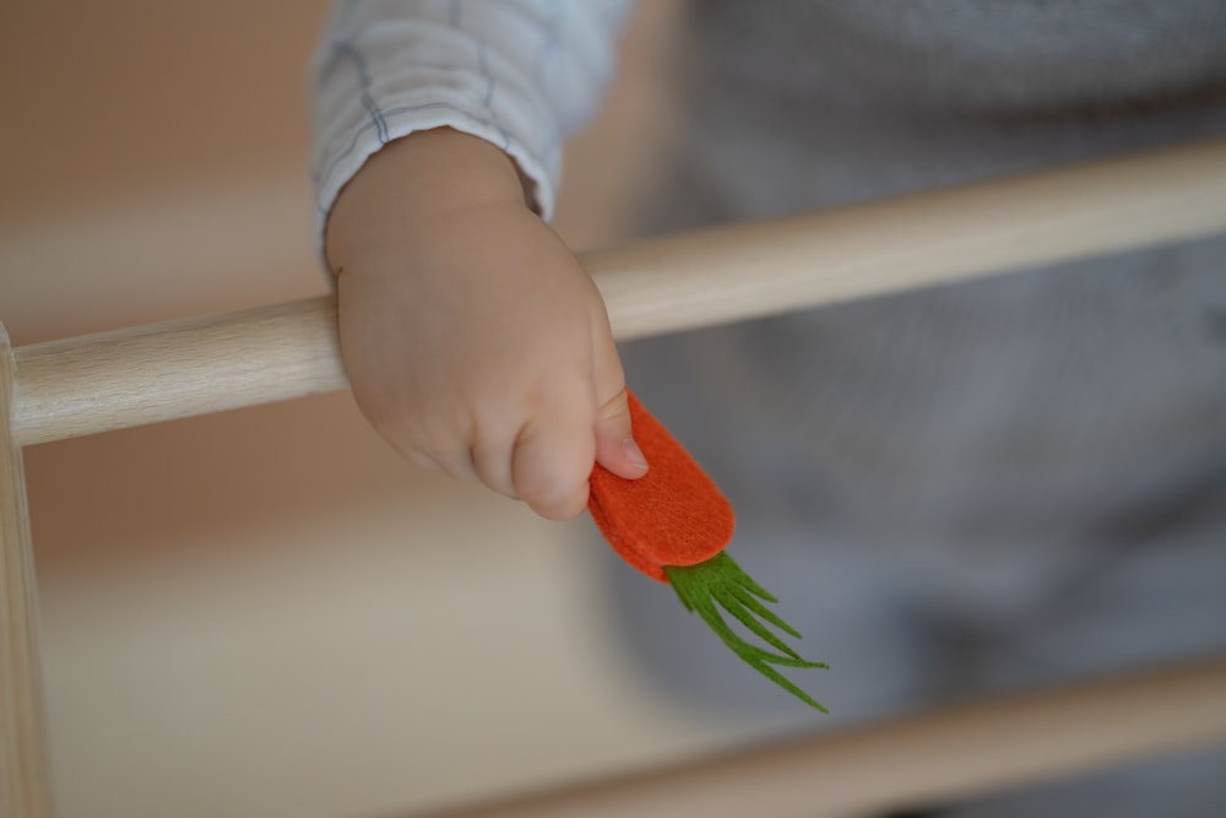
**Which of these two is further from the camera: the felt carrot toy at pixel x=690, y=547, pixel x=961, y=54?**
pixel x=961, y=54

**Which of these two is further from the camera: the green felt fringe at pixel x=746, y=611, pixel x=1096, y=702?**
pixel x=1096, y=702

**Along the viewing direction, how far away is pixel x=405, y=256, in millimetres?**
around 423 millimetres

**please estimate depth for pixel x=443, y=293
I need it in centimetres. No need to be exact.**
around 41 centimetres

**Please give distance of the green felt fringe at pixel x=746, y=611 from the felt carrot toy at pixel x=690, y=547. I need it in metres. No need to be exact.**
around 0.02 metres

